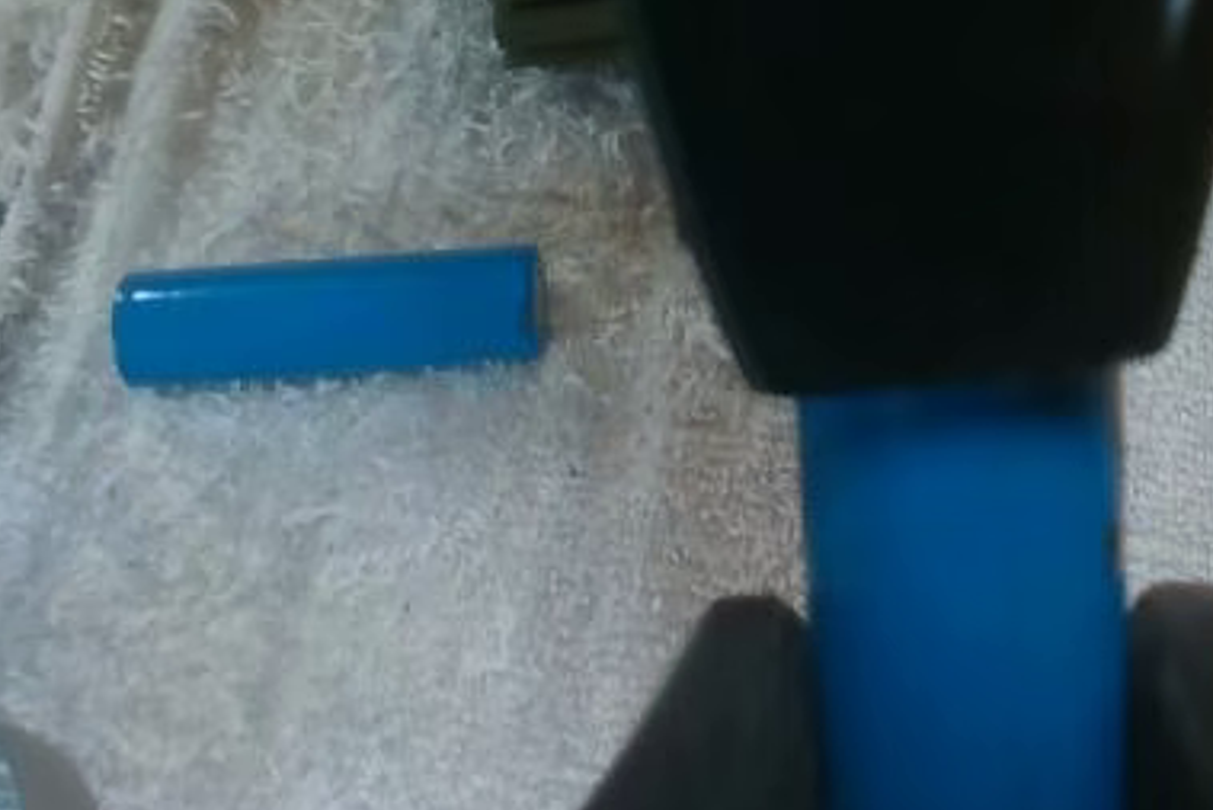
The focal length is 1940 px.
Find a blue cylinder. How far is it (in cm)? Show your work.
Location: (958, 571)
Endpoints: (818, 643), (1121, 629)
Size in the image = sqrt((1121 - 818)^2 + (643 - 629)^2) = 303 px
Actual size: about 1.4 cm
Depth = focal length * actual size / size in the image = 1940 * 1.4 / 303 = 9.0 cm
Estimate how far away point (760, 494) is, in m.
0.306
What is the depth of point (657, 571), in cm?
30.0
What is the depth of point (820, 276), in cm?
7.1
